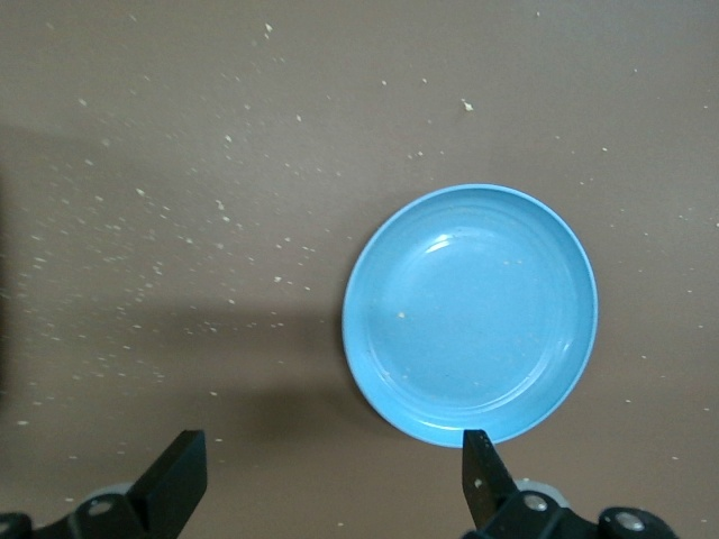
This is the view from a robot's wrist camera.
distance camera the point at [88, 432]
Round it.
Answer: 0.31 m
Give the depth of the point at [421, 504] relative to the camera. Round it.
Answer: 0.36 m
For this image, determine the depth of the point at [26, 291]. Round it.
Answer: 0.29 m
